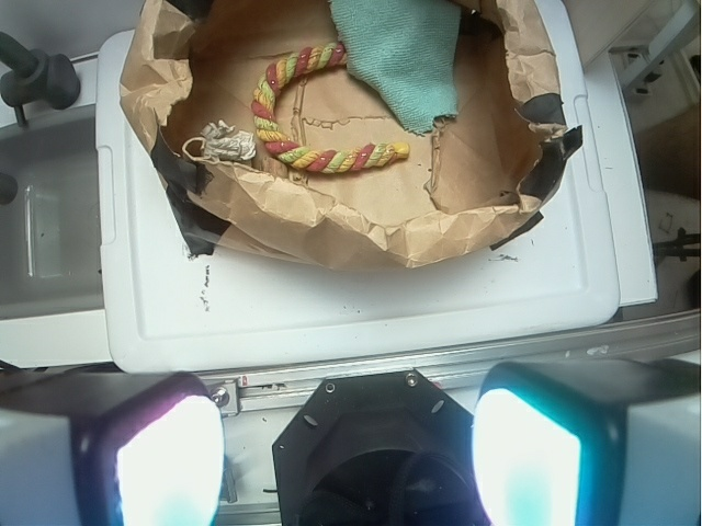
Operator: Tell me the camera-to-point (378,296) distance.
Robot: 0.193 m
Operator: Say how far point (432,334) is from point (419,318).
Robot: 0.011 m
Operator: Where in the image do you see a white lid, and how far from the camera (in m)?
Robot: (330,308), 0.194 m
